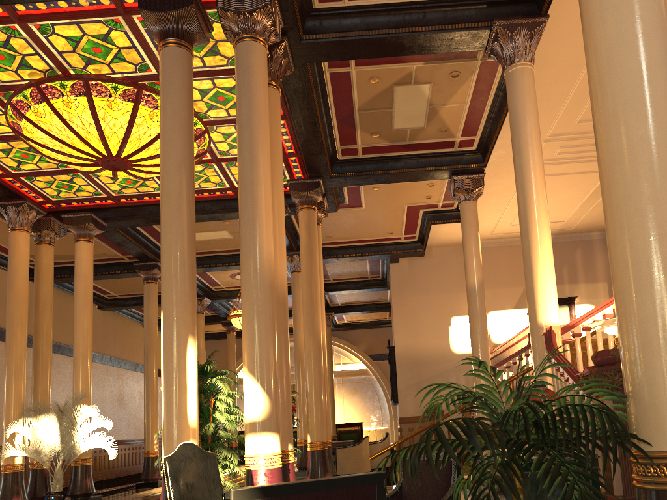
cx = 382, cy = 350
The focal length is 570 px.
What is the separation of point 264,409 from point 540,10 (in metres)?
5.80

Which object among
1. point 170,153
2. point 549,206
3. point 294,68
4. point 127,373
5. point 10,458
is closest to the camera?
point 170,153

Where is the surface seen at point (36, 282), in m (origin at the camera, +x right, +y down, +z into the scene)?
(-7.01, -1.40, 11.57)

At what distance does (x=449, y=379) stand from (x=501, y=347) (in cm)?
235

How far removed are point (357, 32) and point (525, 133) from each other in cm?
245

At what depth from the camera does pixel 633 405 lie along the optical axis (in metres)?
2.29

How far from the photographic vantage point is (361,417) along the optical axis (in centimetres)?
2727

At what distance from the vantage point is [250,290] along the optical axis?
574cm

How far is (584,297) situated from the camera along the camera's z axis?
16.4m

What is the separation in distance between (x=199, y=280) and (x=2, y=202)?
24.7 ft

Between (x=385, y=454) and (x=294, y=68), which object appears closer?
(x=294, y=68)

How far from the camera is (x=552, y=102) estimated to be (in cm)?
957

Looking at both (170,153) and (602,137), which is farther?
(170,153)

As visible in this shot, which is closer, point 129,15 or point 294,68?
point 129,15

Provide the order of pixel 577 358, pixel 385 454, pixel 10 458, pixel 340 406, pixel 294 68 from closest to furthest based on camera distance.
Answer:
pixel 577 358 < pixel 294 68 < pixel 10 458 < pixel 385 454 < pixel 340 406

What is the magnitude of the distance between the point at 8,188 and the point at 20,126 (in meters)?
2.94

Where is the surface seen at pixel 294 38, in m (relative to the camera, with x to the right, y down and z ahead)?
(-1.08, -3.84, 6.94)

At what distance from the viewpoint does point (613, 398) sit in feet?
7.88

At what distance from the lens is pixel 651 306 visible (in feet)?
7.33

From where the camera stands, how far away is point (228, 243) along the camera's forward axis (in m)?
15.0

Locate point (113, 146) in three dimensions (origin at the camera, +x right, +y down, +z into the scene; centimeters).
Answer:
(-410, -313, 868)

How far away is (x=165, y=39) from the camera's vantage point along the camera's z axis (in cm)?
611

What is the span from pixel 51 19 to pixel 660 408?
7.88 meters
